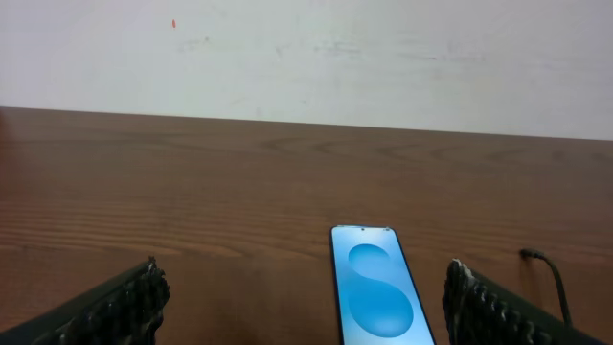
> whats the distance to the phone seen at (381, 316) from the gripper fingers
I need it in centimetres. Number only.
20.0
